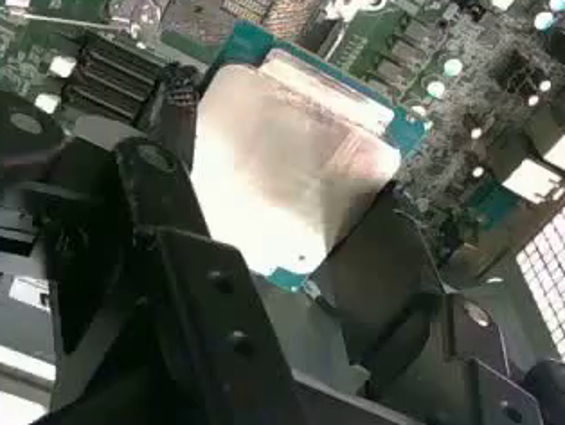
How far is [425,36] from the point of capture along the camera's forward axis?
12.45 inches

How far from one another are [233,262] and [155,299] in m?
0.012

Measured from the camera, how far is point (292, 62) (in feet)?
0.464

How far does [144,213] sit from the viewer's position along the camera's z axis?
9.5cm

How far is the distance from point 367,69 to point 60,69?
0.135 metres

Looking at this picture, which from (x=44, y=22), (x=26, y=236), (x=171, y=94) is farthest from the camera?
(x=44, y=22)

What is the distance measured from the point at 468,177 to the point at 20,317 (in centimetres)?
22.6

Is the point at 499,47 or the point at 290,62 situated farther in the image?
the point at 499,47

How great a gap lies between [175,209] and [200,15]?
0.721 feet

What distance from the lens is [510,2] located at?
0.955 feet

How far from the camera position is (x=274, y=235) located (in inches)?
5.79

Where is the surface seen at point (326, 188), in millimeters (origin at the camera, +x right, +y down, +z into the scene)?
(9, -5, 146)

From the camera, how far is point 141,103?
32.1 cm

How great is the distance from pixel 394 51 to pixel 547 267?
0.382 feet

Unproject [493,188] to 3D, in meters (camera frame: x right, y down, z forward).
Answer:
(0.103, -0.012, 0.359)

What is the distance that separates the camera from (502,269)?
0.348m

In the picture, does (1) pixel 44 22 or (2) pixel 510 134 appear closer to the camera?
(1) pixel 44 22

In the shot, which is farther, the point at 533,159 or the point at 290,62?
the point at 533,159

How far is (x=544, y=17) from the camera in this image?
30.5 centimetres

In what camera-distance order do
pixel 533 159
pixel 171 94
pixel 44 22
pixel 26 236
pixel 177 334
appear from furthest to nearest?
pixel 533 159, pixel 44 22, pixel 171 94, pixel 26 236, pixel 177 334

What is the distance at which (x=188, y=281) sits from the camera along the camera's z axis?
0.082 meters

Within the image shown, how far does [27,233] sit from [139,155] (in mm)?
20

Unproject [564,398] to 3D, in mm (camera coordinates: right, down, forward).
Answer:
(42, 28, 109)
